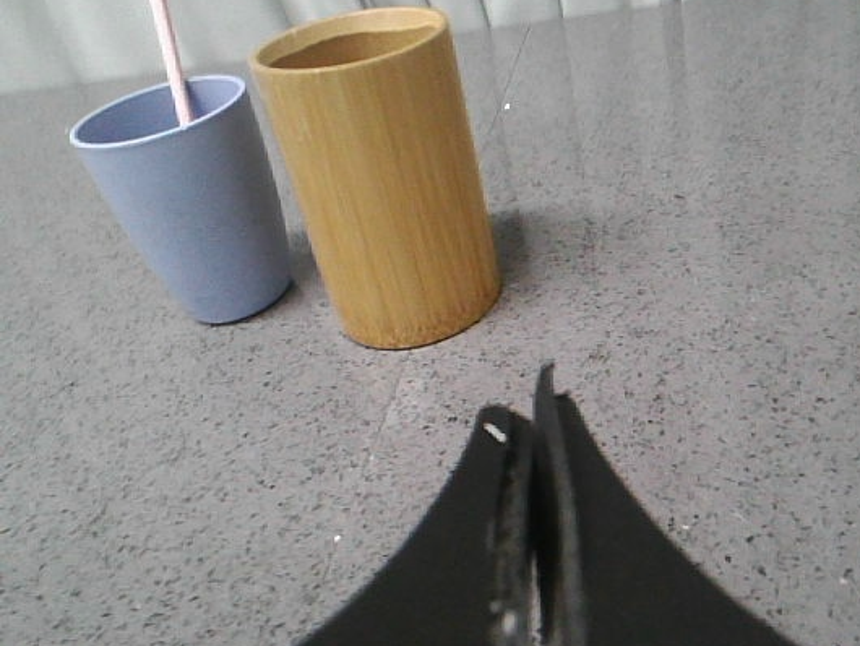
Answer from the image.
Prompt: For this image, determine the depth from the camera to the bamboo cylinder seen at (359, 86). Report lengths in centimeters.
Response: Approximately 29.6 cm.

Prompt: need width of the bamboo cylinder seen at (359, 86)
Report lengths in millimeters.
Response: Approximately 76 mm.

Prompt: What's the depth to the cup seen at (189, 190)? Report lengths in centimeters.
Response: Approximately 35.1 cm.

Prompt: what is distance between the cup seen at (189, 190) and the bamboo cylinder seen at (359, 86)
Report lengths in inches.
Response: Approximately 4.2 in.

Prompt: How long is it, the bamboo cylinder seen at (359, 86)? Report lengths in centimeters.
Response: Approximately 15.1 cm.

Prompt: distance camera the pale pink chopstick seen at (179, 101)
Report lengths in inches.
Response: Approximately 15.4 in.

